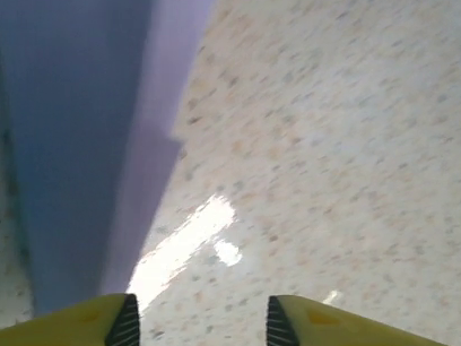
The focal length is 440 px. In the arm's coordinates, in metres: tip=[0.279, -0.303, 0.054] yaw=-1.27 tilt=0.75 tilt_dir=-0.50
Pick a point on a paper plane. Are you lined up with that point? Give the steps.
Paper plane: at (78, 88)
Where the gripper would land if lowered vertically: (119, 271)
Offset right in the picture ≈ -0.013 m
Offset up in the picture ≈ 0.053 m
Picture right, in the arm's axes = (cos(yaw), sin(yaw)) = (cos(-1.27), sin(-1.27)) = (0.296, -0.955)
Picture up, in the arm's axes = (-sin(yaw), cos(yaw)) = (0.955, 0.296)
Move = offset right * picture right + offset up * picture up = -0.013 * (0.296, -0.955) + 0.053 * (0.955, 0.296) = (0.047, 0.028) m
Goal = tip + move = (0.279, -0.303) + (0.047, 0.028) = (0.326, -0.275) m
Length of the move = sqrt(0.047^2 + 0.028^2) = 0.055 m
Lined up (within 0.02 m)? 0.055 >= 0.02, so no
